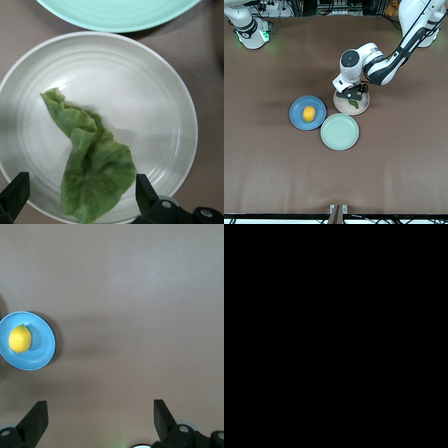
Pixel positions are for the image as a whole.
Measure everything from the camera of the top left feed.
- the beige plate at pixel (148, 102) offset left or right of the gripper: right: 6.4cm
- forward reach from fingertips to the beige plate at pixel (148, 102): 1.8cm
